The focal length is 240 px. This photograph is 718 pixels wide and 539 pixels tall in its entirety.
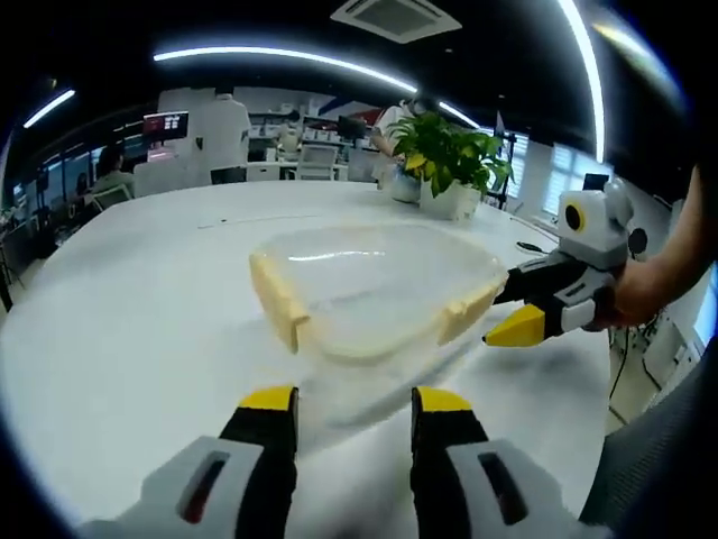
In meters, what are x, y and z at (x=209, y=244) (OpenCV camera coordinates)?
(-0.214, -0.049, 0.296)

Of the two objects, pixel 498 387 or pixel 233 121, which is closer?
pixel 498 387

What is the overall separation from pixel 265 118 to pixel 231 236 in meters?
5.71

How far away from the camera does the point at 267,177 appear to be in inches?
100.82

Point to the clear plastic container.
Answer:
(377, 288)

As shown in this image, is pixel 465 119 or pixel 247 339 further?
pixel 465 119

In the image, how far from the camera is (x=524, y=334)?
131mm

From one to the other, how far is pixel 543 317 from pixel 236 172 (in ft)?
9.10

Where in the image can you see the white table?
(135, 292)

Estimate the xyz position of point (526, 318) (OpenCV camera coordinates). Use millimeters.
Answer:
(118, 28, 131)

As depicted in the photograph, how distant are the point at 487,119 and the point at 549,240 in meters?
5.47

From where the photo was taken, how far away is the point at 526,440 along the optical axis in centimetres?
10.1

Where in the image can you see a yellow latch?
(279, 301)

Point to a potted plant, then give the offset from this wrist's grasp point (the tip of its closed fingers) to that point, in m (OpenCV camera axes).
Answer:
(449,163), offset (0.253, -0.358, 0.426)

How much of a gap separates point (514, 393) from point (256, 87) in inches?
250.13

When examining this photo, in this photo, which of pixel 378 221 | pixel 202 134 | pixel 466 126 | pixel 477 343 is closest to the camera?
pixel 477 343

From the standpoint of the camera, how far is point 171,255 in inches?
9.96

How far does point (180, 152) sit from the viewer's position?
203.3cm

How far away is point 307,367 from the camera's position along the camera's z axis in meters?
0.15

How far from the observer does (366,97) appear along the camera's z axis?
4784mm

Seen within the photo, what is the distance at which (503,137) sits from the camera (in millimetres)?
1524
